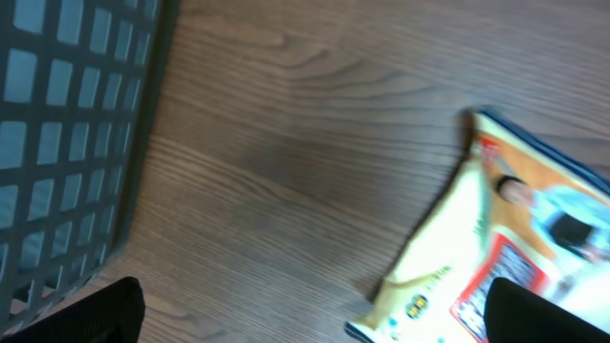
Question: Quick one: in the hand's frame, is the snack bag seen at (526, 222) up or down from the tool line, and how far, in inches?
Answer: 1.6 down

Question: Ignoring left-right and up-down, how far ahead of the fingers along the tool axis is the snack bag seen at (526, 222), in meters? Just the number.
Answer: 0.103

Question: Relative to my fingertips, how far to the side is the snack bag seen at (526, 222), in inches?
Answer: 5.5 to the right

